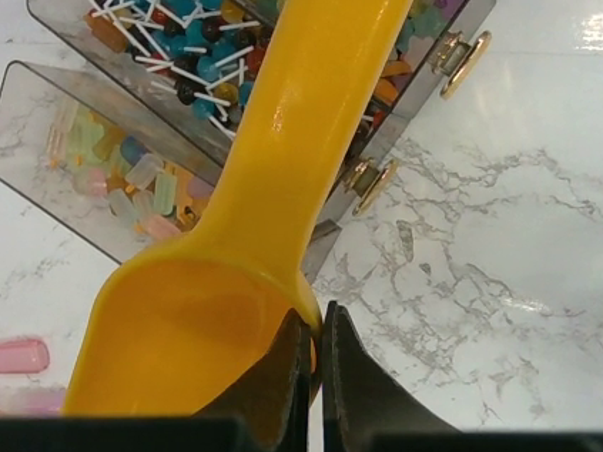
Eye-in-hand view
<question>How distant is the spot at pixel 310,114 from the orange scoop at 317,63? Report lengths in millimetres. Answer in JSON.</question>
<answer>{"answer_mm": 10}</answer>
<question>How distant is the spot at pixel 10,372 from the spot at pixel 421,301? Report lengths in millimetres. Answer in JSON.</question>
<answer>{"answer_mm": 346}</answer>
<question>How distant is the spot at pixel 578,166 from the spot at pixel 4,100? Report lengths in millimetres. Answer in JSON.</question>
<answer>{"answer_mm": 362}</answer>
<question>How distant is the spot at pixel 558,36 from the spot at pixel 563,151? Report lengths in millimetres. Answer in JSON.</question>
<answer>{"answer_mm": 63}</answer>
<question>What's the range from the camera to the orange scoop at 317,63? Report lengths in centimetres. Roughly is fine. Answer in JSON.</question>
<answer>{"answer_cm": 11}</answer>
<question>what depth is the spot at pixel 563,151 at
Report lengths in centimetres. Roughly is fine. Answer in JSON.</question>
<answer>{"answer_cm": 31}</answer>
